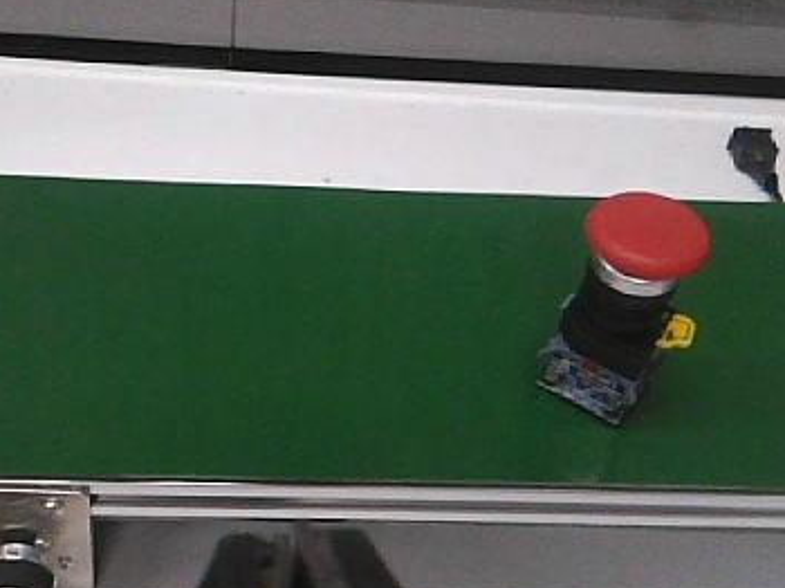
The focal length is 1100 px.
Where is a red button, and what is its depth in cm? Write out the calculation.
Pixel: (647, 234)
Edges: (586, 235), (709, 235)
Size in the image = 709 − 586 = 123 px
Physical size ≈ 3.8 cm
Distance from the camera = focal length × physical size / size in the image = 1100 × 3.8 / 123 = 34.0 cm
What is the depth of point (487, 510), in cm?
37.5
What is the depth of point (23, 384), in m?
0.380
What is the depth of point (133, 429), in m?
0.371
